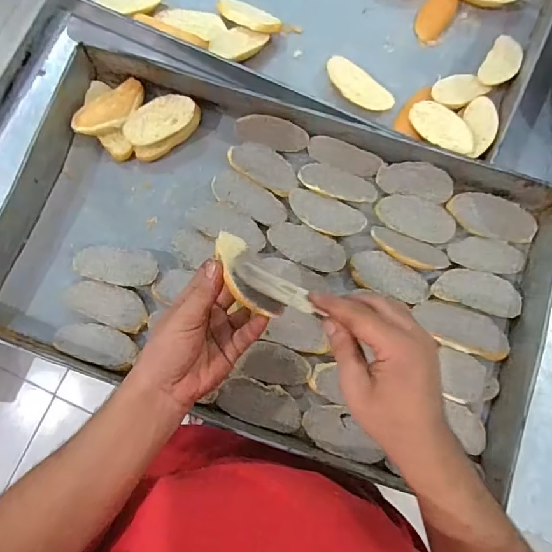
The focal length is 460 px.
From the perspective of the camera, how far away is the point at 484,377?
0.527 meters

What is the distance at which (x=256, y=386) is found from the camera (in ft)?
1.702

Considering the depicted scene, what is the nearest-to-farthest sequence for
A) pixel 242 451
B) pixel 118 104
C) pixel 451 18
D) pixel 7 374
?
pixel 242 451, pixel 118 104, pixel 451 18, pixel 7 374

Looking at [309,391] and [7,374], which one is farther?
[7,374]

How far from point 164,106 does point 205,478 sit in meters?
0.425

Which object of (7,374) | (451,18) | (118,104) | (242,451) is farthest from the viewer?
(7,374)

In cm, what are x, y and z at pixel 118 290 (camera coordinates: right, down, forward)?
(-18.5, 1.7, 53.4)

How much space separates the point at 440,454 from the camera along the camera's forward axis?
13.17 inches

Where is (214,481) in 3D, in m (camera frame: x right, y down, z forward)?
(-0.053, 0.176, 0.392)

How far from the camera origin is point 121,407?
1.245 feet

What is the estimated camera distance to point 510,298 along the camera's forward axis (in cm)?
53.2

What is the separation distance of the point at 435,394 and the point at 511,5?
0.565 meters

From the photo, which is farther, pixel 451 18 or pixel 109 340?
pixel 451 18

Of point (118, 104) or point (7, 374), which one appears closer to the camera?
point (118, 104)

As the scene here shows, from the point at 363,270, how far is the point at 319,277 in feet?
0.170

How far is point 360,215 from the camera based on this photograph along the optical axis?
1.831 ft

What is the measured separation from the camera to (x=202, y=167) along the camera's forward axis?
0.580 meters

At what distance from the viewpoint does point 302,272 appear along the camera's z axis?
0.546 metres

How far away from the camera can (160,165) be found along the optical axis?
586 mm

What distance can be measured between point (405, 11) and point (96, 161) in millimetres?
462

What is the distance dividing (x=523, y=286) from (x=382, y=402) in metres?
0.316

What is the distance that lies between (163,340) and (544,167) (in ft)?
1.705

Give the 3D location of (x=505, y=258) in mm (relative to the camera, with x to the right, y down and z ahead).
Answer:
(264, -20, 542)
